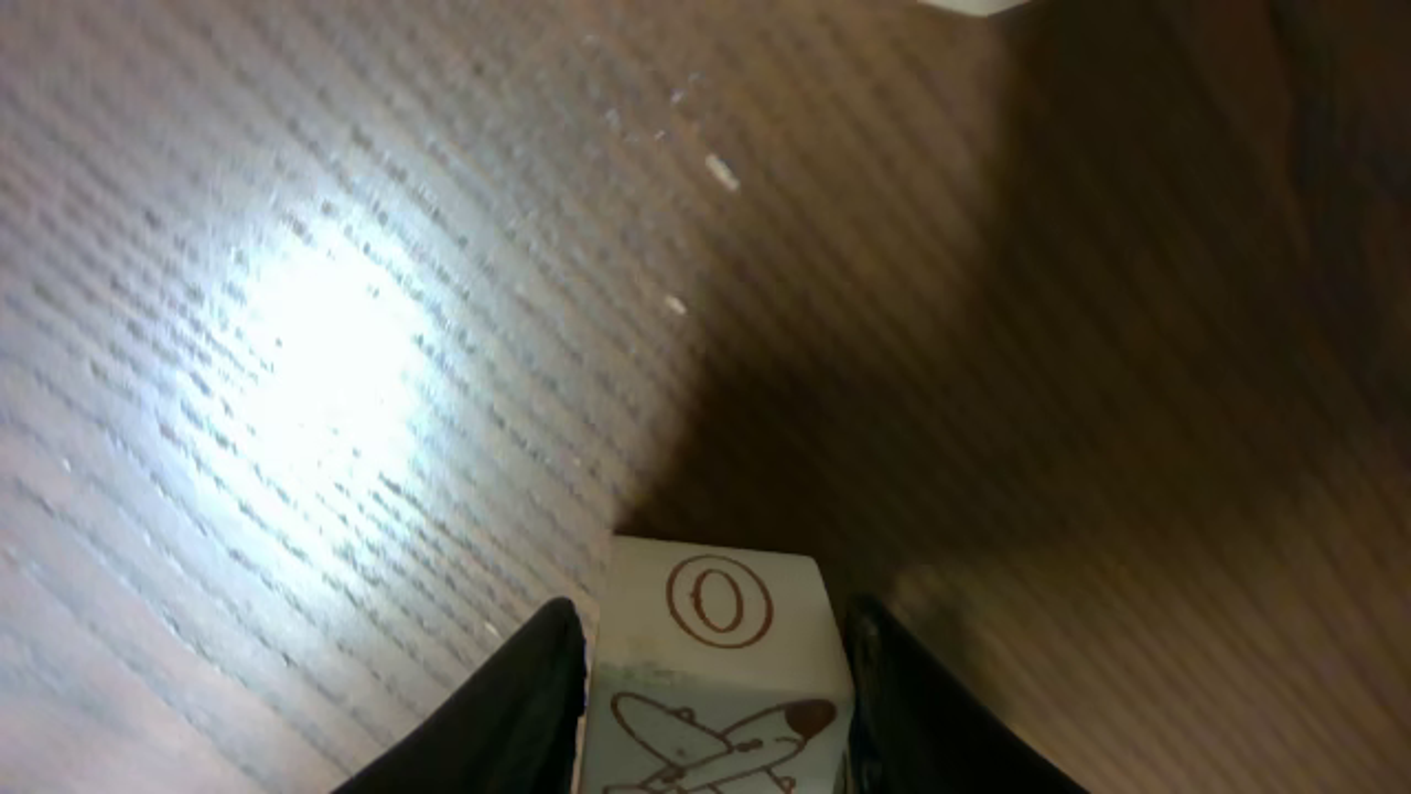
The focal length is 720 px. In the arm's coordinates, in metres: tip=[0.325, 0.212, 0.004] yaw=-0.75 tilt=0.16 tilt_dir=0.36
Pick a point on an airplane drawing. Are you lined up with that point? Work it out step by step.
Airplane drawing: pixel (722, 759)
Spot straight below the gripper: (697, 656)
Offset right in the picture ≈ 0.002 m
Offset up in the picture ≈ -0.002 m
Picture right, in the arm's axes = (cos(yaw), sin(yaw)) = (cos(-0.75), sin(-0.75)) = (0.732, -0.682)
Picture up, in the arm's axes = (-sin(yaw), cos(yaw)) = (0.682, 0.732)
Move = offset right × picture right + offset up × picture up = 0.002 × (0.732, -0.682) + (-0.002) × (0.682, 0.732) = (0.000, -0.003) m
Goal = tip + move = (0.325, 0.212) + (0.000, -0.003) = (0.325, 0.209) m
Length of the move = √(0.000² + (-0.003)²) = 0.003 m
Lined up (within 0.02 m)? 0.003 < 0.02, so yes
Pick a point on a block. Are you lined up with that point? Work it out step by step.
Block: pixel (722, 682)
Spot straight below the gripper: (697, 656)
Offset right in the picture ≈ 0.002 m
Offset up in the picture ≈ 0.008 m, after correcting for the viewing angle (in raw pixels, the point is below the landing spot)
Picture right, in the arm's axes = (cos(yaw), sin(yaw)) = (cos(-0.75), sin(-0.75)) = (0.732, -0.682)
Picture up, in the arm's axes = (-sin(yaw), cos(yaw)) = (0.682, 0.732)
Move = offset right × picture right + offset up × picture up = 0.002 × (0.732, -0.682) + 0.008 × (0.682, 0.732) = (0.007, 0.004) m
Goal = tip + move = (0.325, 0.212) + (0.007, 0.004) = (0.332, 0.216) m
Length of the move = √(0.007² + 0.004²) = 0.008 m
Lined up (within 0.02 m)? 0.008 < 0.02, so yes
